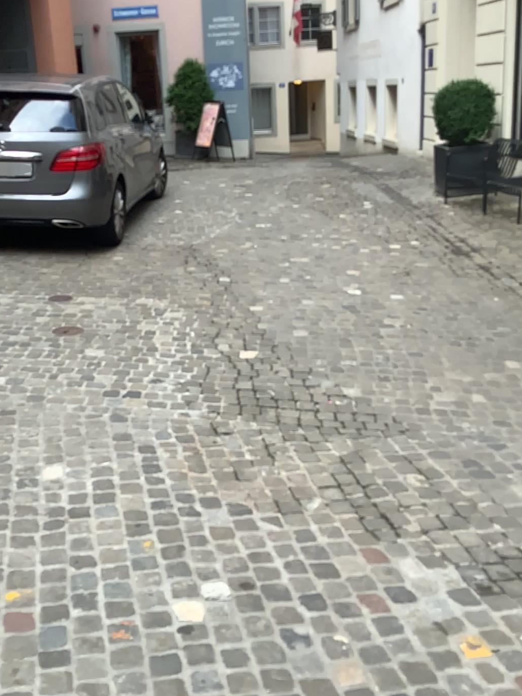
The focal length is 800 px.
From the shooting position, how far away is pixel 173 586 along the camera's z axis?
8.71 feet

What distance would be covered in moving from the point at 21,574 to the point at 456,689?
54.8 inches

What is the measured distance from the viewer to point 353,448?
3.77m

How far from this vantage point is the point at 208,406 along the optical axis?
410cm

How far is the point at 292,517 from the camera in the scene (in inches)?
124

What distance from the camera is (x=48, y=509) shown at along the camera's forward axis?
305 cm

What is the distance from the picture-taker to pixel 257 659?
2.37 m

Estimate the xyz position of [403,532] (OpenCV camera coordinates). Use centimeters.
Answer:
(53, 70, 309)

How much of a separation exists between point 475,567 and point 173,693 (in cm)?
121

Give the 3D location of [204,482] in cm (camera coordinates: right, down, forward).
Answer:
(-24, 56, 336)

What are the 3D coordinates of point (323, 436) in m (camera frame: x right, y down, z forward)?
(0.29, 0.42, 3.86)

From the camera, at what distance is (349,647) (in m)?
2.45

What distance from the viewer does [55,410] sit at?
12.9 feet

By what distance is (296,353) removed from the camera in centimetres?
489
